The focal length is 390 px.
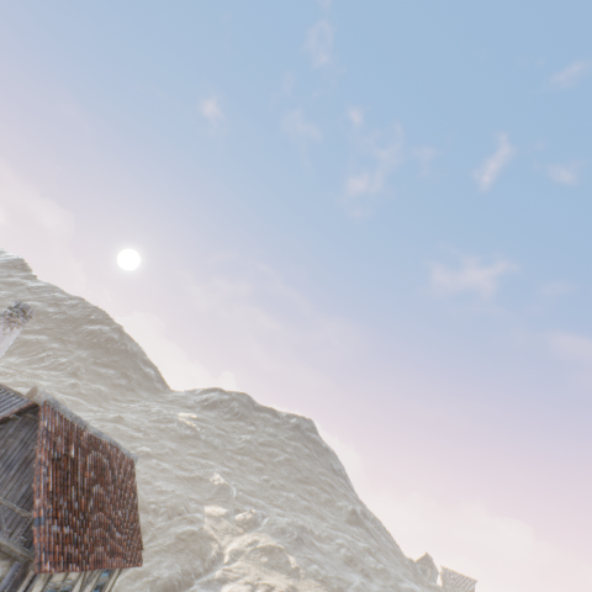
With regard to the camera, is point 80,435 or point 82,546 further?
point 80,435

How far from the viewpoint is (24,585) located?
8203mm

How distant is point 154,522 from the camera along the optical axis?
45160 mm

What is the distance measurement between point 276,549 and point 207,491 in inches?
643

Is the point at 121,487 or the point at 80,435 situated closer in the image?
the point at 80,435

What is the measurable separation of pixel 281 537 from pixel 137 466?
76.9ft

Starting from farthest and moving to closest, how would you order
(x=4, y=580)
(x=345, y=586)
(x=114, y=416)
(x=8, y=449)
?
(x=114, y=416), (x=345, y=586), (x=8, y=449), (x=4, y=580)

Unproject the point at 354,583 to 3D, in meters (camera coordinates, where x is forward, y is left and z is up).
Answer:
(52.71, -7.60, -38.45)

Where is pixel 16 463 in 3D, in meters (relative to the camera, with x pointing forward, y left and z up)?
(9.25, 6.80, -4.05)

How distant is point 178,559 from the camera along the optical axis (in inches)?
1569

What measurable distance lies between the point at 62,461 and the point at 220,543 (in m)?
45.8

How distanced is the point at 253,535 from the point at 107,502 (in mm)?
48640

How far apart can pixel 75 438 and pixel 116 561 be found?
4.18 meters

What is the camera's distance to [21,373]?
247 feet

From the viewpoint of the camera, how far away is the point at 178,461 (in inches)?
2698

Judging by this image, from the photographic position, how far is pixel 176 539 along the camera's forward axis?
43.0 metres

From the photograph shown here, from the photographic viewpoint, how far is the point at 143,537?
41.4 meters

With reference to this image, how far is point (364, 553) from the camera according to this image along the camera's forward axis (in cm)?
6885

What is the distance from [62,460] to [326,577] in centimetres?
5144

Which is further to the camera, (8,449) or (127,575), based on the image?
(127,575)

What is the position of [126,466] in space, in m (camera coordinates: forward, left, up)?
(15.03, 6.65, -6.65)

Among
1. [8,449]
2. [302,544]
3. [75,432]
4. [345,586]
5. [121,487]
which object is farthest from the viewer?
[302,544]

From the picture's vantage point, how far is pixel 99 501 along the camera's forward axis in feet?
38.4
